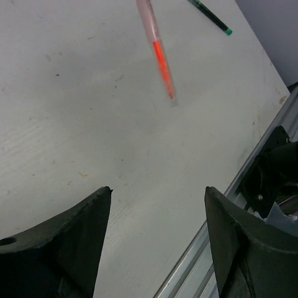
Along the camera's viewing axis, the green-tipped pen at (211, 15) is 452 mm out.
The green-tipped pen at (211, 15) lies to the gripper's right.
